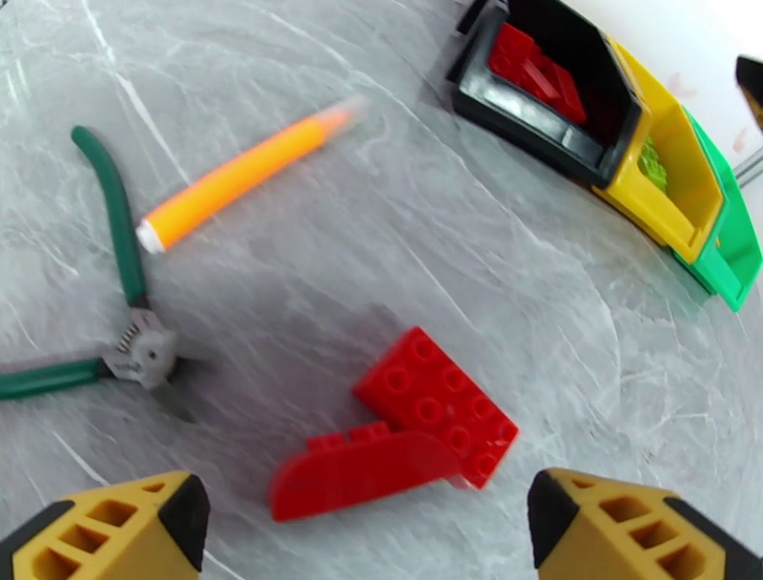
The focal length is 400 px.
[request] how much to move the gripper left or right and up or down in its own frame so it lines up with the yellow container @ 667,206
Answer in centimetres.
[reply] right: 21.7, then up: 4.1
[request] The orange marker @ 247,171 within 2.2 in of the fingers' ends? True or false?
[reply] false
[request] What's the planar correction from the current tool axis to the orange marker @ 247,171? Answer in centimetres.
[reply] left: 5.4, then up: 5.9
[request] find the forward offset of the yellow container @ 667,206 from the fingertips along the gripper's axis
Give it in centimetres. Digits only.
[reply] 17.2
